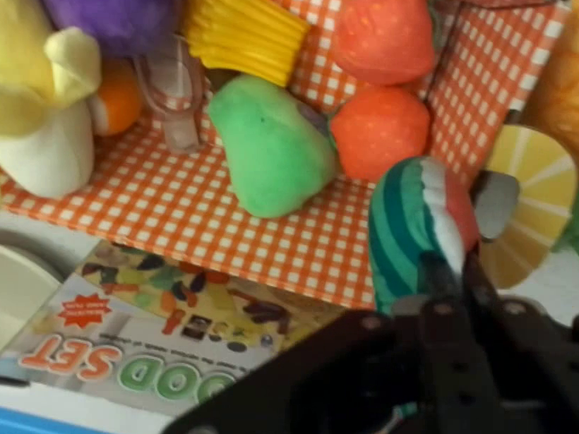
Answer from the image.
Range to the purple plush at x=114, y=3? No need to be exact.
Roughly 0.23 meters.
If I'm looking through this camera, how far away is the point at x=293, y=39? No need to be exact.
The camera is 0.28 meters from the point at x=293, y=39.
Under 0.58 meters from the camera, the orange toy at x=121, y=98?
yes
Estimate the distance from the camera to the point at x=4, y=191. No need to be exact.
0.29 meters.
For this image, determine the depth of the point at x=281, y=115. No need to be exact.
I'd say 0.28 meters.
Estimate depth: the point at x=222, y=334. No need to be exact.
That's 0.32 meters.
The point at x=578, y=324 and the point at x=359, y=68: how much farther off is the second one? No need to be exact.
Looks like 0.14 meters.
